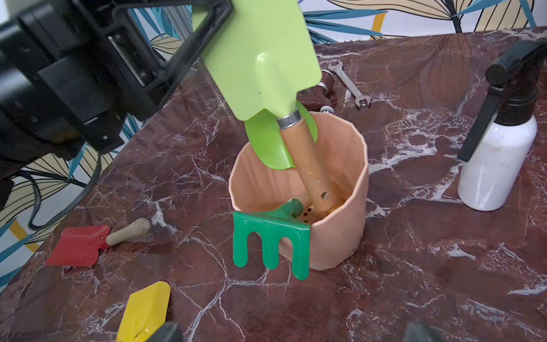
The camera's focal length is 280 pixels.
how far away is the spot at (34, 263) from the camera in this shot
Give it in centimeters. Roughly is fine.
Roughly 52 centimeters from the viewpoint.
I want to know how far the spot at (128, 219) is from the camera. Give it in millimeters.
501 millimeters from the camera.
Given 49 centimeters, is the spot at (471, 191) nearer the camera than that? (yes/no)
Yes.
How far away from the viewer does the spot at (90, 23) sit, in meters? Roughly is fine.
The spot at (90, 23) sits about 0.15 meters away.
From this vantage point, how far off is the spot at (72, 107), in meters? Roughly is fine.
Its depth is about 0.15 meters.
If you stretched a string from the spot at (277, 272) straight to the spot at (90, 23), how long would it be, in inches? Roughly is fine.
approx 11 inches
